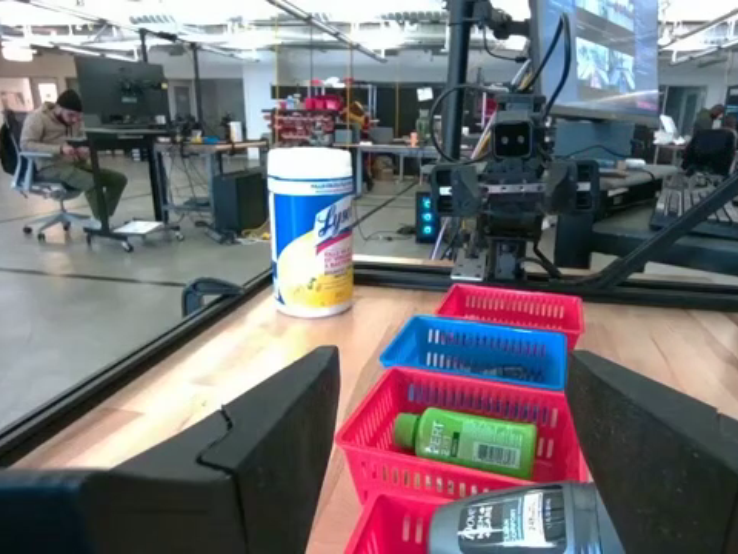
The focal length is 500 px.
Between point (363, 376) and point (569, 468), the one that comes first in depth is point (569, 468).
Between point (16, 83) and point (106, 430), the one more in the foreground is point (106, 430).
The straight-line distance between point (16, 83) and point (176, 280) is three hundred three centimetres.
